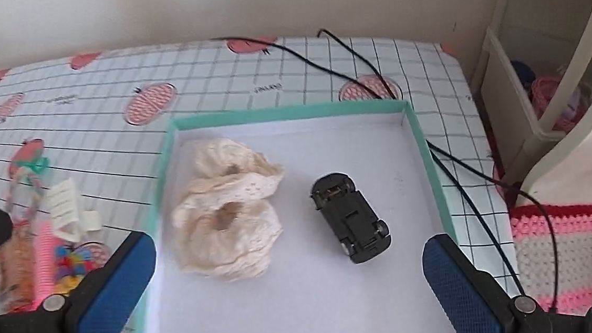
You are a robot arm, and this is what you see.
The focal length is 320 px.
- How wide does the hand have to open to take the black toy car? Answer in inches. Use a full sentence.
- Width-wise, the black toy car comes in at 1.3in.
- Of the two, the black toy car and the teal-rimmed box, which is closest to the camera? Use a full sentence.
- Of the black toy car and the teal-rimmed box, the shallower in depth is the black toy car.
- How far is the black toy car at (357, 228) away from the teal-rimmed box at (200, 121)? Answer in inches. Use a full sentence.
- As the crow flies, the black toy car at (357, 228) to the teal-rimmed box at (200, 121) is 6.9in.
